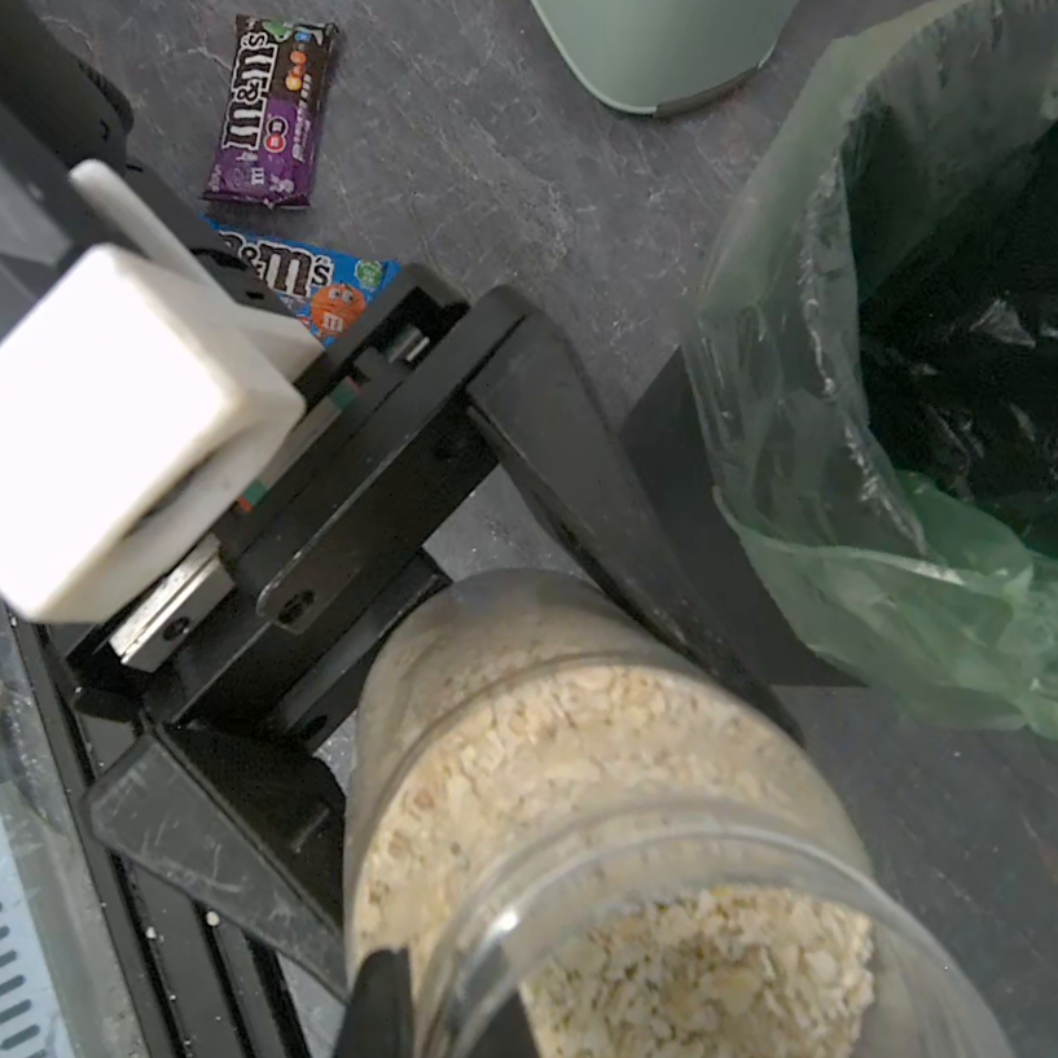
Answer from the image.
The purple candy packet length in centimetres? 10.8 centimeters
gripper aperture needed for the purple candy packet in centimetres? 5.3 centimeters
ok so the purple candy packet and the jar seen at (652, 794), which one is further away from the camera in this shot the purple candy packet
